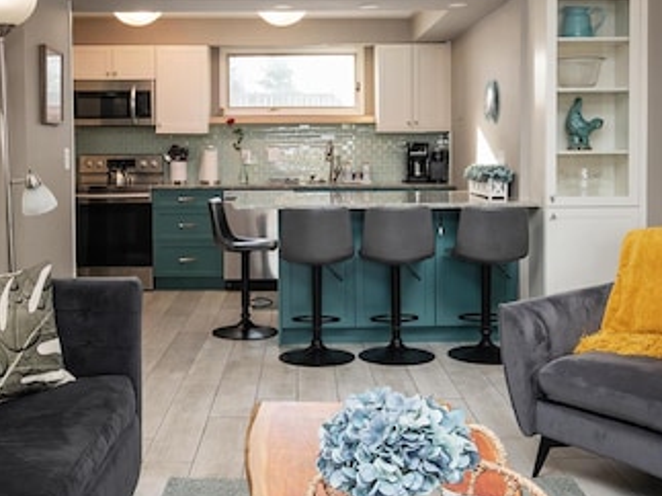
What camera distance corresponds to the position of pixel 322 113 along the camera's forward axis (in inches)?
340

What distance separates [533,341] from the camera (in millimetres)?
3581

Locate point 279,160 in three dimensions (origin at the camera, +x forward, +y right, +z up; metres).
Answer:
(8.77, -0.51, 0.87)

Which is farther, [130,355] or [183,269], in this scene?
[183,269]

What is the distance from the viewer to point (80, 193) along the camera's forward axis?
8160 millimetres

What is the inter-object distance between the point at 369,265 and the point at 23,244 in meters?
2.16

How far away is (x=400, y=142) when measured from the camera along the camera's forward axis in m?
8.90

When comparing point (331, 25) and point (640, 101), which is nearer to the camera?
point (640, 101)

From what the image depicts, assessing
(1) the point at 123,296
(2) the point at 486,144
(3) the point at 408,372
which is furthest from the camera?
(2) the point at 486,144

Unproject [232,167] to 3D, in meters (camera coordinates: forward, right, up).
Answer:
(8.71, -0.97, 0.80)

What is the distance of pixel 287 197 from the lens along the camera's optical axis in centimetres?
605

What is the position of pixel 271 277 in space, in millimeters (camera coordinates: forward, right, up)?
(7851, -528, -257)

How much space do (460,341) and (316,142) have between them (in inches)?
137

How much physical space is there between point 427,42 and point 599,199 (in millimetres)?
3347

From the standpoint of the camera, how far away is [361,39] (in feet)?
27.9

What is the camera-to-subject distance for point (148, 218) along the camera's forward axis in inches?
318

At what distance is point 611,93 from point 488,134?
1.52 metres

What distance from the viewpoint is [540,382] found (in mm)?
3536

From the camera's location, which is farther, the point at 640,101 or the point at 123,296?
the point at 640,101

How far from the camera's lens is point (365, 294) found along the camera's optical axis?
229 inches

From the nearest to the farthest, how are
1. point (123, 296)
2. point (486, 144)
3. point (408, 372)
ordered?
point (123, 296) < point (408, 372) < point (486, 144)

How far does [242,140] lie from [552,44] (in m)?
3.83

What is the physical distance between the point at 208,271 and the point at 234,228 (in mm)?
1936
